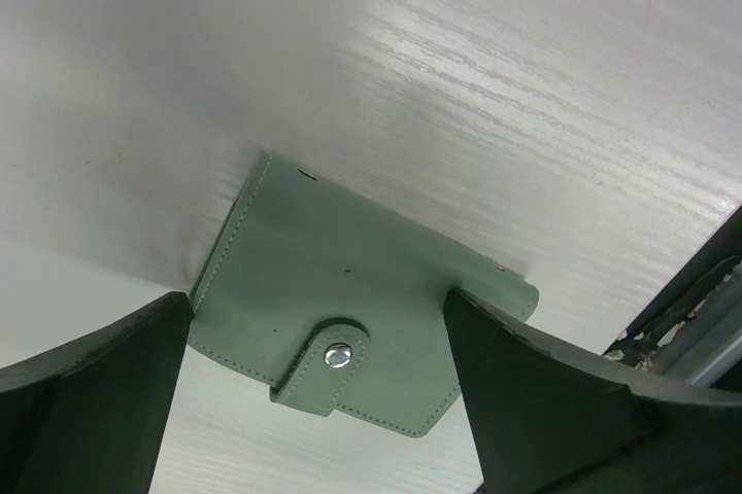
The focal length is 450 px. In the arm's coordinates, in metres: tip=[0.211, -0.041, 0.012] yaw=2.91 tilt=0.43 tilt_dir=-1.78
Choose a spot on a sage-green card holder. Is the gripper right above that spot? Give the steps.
Sage-green card holder: at (326, 282)
Where the gripper would land: (314, 292)
Gap right in the picture ~ 0.004 m
Gap up in the picture ~ 0.004 m
Picture right, in the arm's axes = (cos(yaw), sin(yaw)) = (cos(2.91), sin(2.91)) = (-0.973, 0.230)
Picture up, in the arm's axes = (-sin(yaw), cos(yaw)) = (-0.230, -0.973)
Move = gap right * picture right + gap up * picture up = 0.004 * (-0.973, 0.230) + 0.004 * (-0.230, -0.973) = (-0.005, -0.003) m
Goal = tip + move = (0.211, -0.041) + (-0.005, -0.003) = (0.206, -0.044) m
Distance to move = sqrt((-0.005)**2 + (-0.003)**2) = 0.006 m
Lined up (within 0.02 m)? 0.006 < 0.02, so yes
